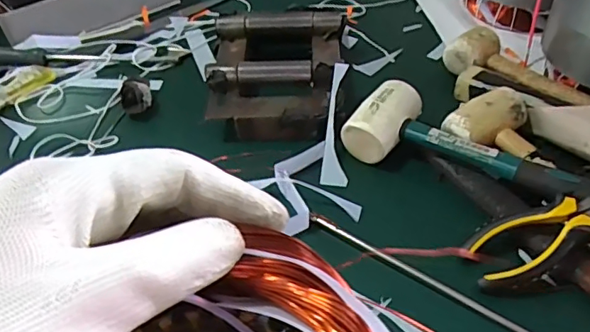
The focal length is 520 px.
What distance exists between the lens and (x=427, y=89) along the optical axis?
577 millimetres

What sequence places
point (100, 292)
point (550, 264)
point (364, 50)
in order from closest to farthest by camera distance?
point (100, 292) → point (550, 264) → point (364, 50)

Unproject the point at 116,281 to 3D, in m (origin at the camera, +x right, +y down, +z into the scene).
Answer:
(-0.051, 0.033, 0.150)

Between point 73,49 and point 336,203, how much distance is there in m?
0.402

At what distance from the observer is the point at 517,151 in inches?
18.08

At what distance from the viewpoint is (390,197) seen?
46.3cm

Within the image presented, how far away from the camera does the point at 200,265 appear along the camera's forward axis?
16.7cm

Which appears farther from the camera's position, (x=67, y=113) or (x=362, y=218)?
(x=67, y=113)

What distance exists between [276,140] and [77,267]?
37.8 centimetres

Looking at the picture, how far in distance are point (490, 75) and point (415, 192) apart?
0.171m

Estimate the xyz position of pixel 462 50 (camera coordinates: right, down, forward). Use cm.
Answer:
(17.5, -12.1, 54.8)

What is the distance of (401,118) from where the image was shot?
47.4 centimetres

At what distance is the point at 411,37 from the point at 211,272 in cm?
53.3

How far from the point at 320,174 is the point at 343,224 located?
0.193 feet

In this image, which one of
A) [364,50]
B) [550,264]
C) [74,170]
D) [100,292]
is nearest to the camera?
[100,292]

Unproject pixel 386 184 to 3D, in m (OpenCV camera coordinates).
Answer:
(0.082, 0.017, 0.474)

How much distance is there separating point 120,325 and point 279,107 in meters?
0.372

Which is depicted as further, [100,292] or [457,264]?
[457,264]

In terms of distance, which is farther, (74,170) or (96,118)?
(96,118)

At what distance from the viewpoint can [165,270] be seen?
0.157m

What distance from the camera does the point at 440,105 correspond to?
560mm

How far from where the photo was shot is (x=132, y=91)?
0.546 m

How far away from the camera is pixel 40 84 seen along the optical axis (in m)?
0.594
